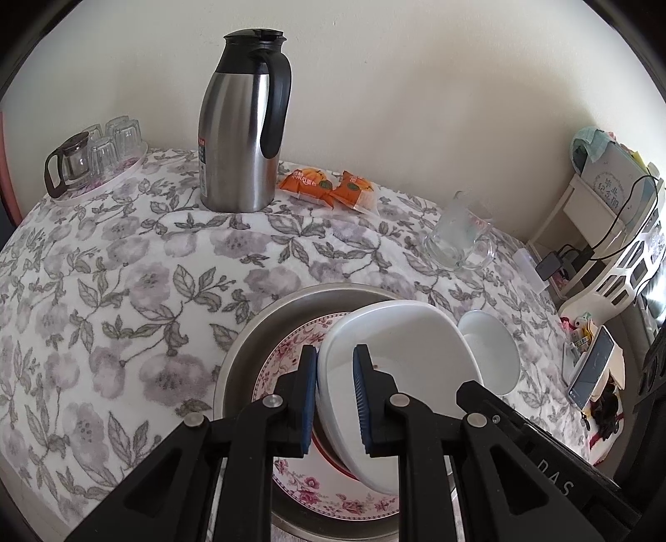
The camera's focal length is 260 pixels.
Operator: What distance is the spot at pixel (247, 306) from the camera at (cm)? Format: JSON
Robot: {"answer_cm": 27.2}
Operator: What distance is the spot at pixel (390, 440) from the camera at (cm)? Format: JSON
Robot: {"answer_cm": 6.5}
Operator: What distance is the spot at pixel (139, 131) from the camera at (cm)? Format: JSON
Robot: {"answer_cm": 36.0}
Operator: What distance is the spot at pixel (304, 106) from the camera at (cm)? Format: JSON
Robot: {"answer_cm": 41.7}
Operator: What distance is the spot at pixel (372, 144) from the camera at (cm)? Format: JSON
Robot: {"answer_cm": 48.0}
